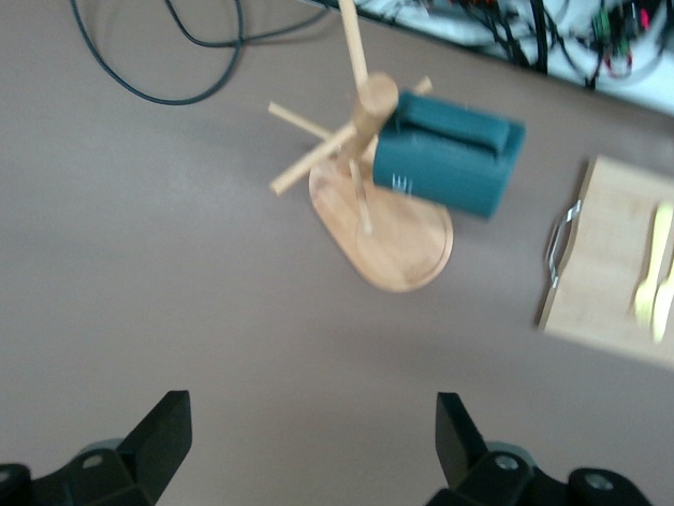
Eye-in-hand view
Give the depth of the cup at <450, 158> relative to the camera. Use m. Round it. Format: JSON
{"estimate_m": 0.29}
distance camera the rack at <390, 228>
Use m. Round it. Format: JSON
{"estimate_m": 0.54}
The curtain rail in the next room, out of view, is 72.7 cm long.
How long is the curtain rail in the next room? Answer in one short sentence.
The curtain rail is 72.7 cm long.
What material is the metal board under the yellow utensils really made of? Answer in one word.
Wood
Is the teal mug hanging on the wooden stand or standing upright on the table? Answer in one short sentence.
The teal mug is hanging on the wooden stand.
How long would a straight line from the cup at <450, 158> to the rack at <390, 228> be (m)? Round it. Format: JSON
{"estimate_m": 0.25}
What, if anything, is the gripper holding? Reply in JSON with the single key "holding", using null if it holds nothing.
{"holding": null}
